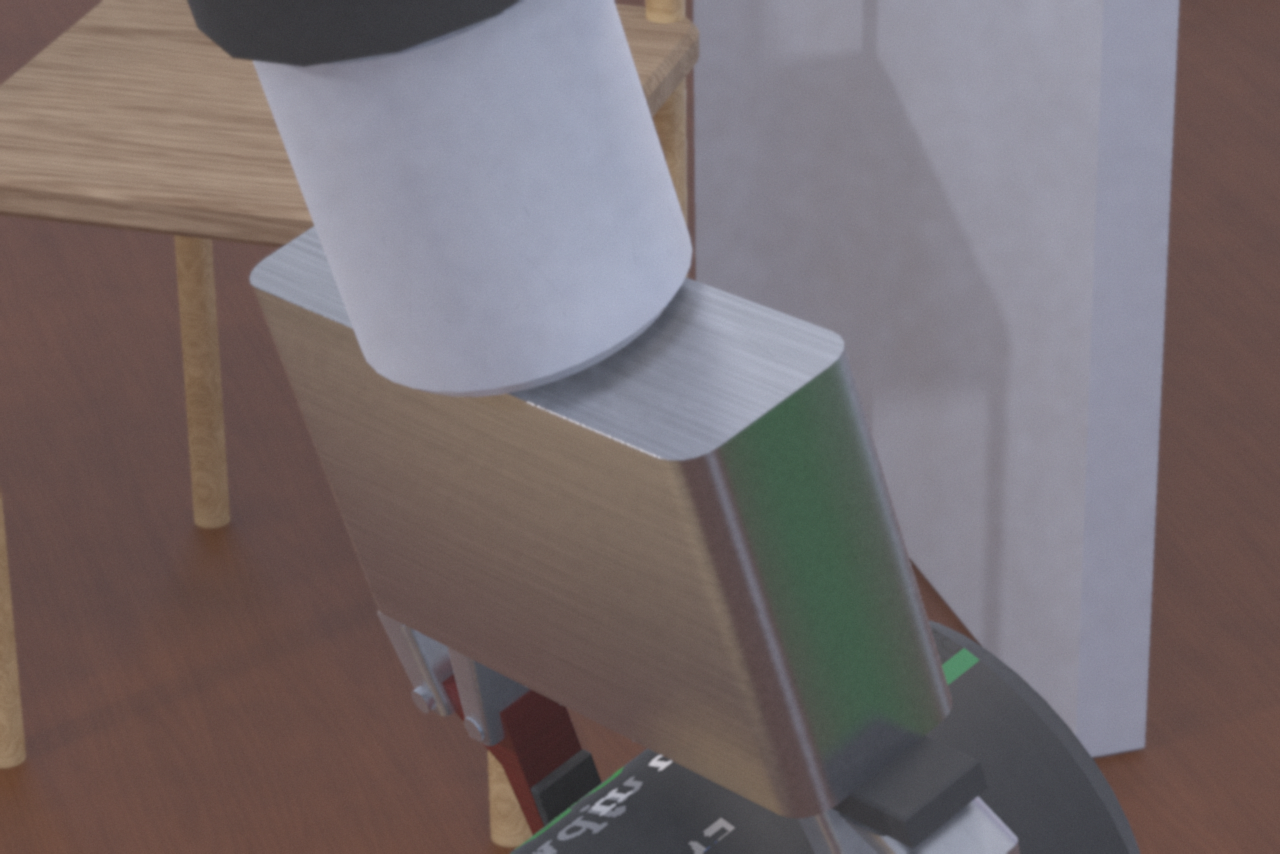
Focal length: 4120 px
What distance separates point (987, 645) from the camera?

303.6 cm

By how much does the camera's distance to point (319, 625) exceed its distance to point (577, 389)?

251.6 cm

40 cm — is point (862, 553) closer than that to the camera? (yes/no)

no

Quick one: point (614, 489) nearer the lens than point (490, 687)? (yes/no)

yes

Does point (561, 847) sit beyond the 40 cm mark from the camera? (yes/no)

yes

